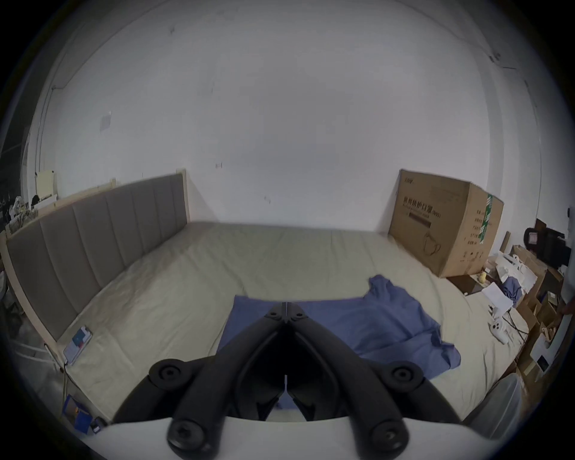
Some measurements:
What is the distance between the camera and the spot at (x=184, y=203), in metres? Just the number.
1.044
What is the distance between the camera and the spot at (x=292, y=273), in metres? Just the number.
0.641
What is the distance between the camera and the spot at (x=239, y=254), in metres? Just the number.
0.747
